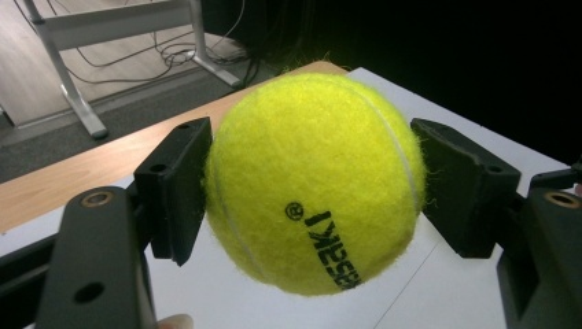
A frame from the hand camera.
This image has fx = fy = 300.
- The ball at (312, 181) is how far from the camera?
- ~0.08m
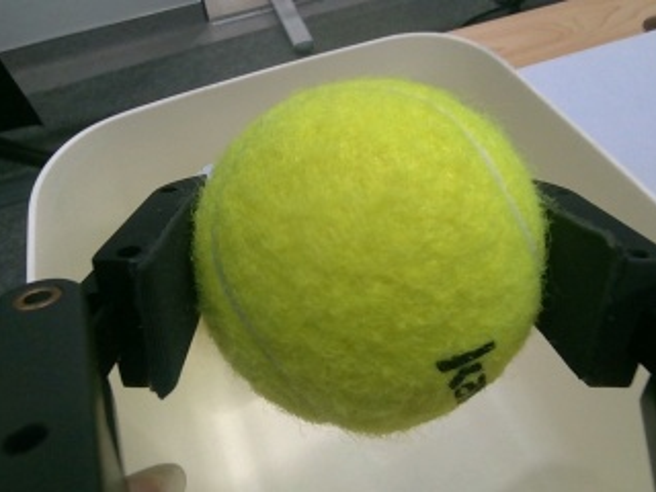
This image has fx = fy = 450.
- The spot at (99, 58) is how far from the camera?
- ~1.50m
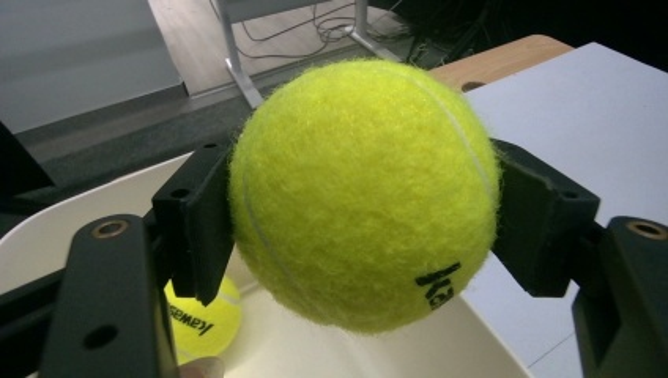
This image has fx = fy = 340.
- The yellow tennis ball at (363, 192) is how far from the camera?
- ~0.07m
